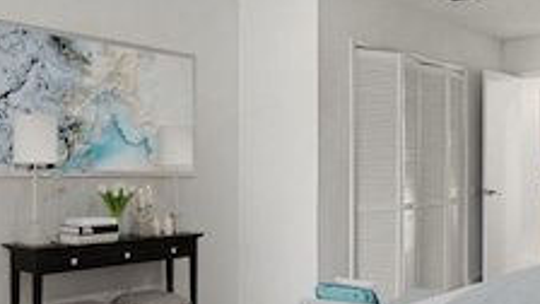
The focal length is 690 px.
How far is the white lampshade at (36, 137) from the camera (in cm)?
377.1
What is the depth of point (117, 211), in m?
4.297
